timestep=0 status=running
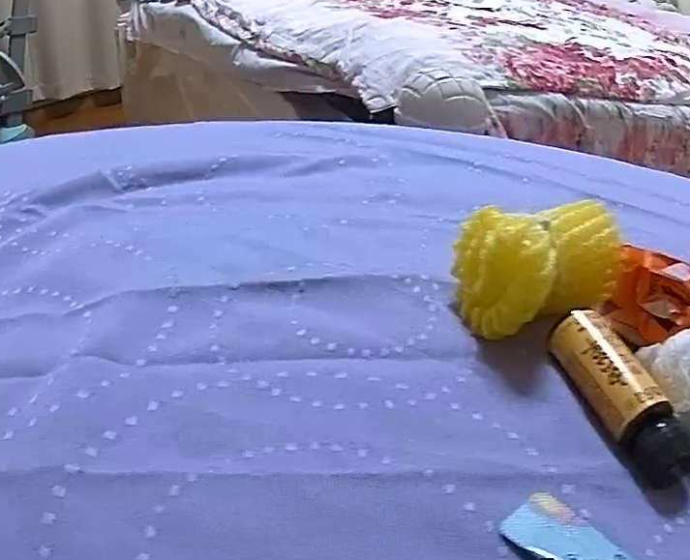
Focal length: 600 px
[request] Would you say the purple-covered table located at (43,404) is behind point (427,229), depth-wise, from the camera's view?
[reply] No.
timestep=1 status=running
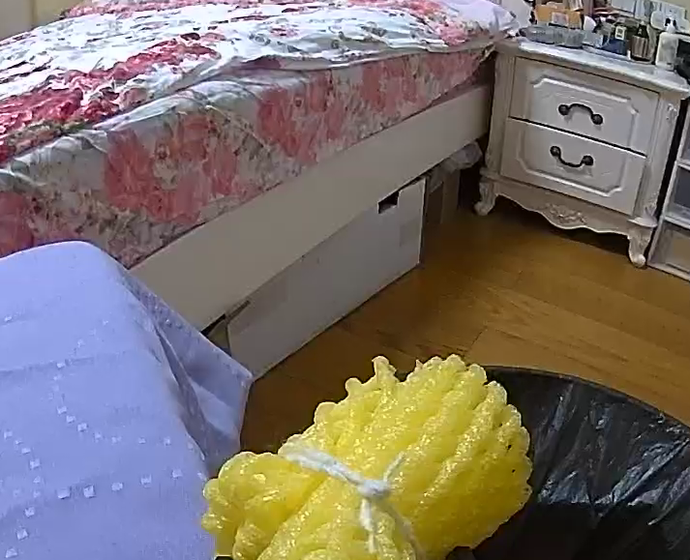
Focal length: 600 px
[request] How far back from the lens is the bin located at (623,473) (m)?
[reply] 0.282 metres.
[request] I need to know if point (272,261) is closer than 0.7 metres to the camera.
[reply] No.
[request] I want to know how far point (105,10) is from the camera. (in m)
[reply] 2.005 metres.
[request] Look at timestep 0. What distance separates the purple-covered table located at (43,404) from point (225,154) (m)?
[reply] 0.223 metres.
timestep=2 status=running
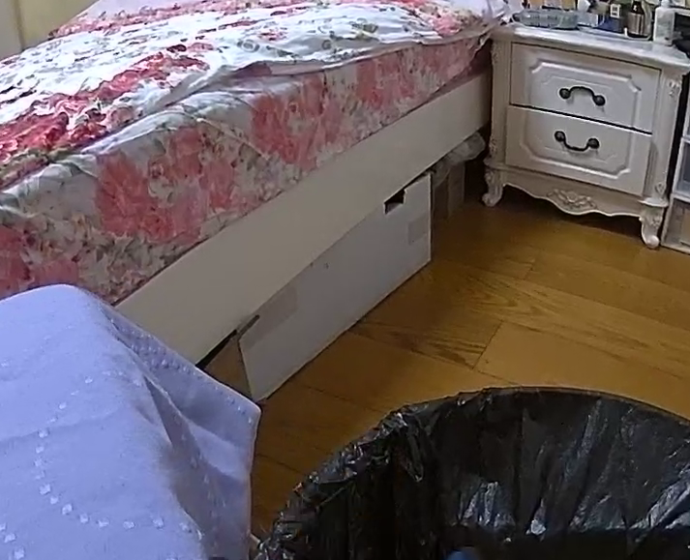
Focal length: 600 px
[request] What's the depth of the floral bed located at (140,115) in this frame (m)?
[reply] 0.683 metres.
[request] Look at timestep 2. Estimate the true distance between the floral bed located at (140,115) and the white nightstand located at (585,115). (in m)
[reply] 1.223 metres.
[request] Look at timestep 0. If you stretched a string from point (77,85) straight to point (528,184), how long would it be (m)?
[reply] 2.729 metres.
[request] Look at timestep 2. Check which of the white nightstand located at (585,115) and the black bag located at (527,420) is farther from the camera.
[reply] The white nightstand.
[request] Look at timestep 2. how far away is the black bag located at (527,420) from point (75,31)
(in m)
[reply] 2.343 metres.
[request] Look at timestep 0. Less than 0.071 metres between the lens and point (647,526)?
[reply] No.
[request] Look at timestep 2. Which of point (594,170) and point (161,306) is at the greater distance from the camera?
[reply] Point (594,170).
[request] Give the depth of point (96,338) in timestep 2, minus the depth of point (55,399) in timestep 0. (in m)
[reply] 0.053 metres.
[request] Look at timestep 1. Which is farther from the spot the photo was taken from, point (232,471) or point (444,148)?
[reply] Point (444,148).
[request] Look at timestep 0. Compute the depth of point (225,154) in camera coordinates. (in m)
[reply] 0.369 metres.
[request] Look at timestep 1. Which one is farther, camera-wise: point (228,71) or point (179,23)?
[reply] Point (179,23).
